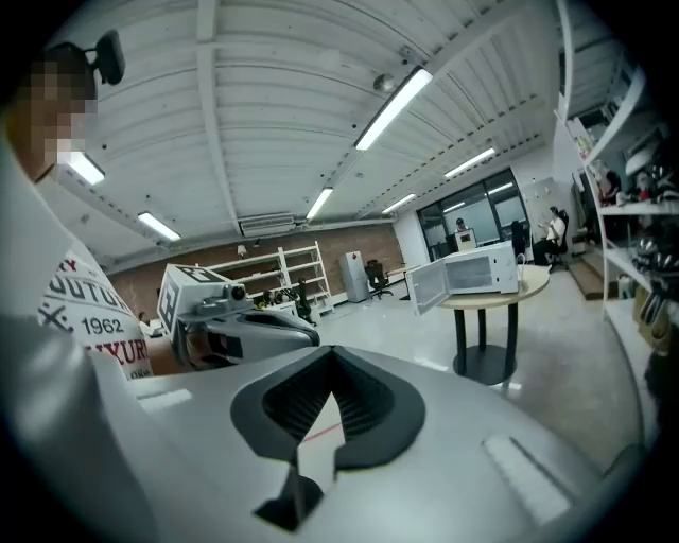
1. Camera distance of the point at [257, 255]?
About 438.0 centimeters.
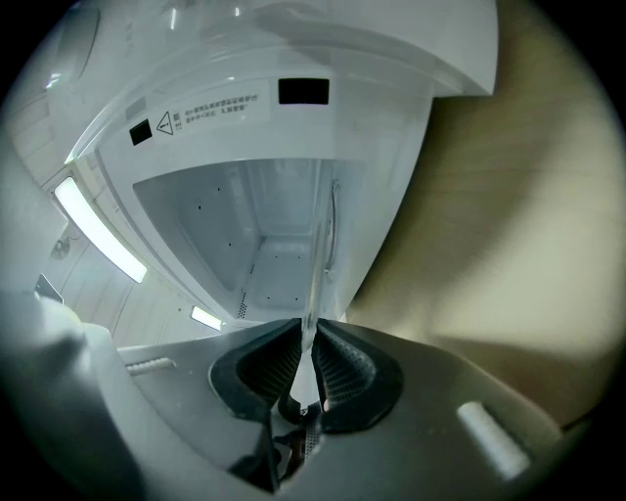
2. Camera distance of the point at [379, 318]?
About 15.5 centimeters.
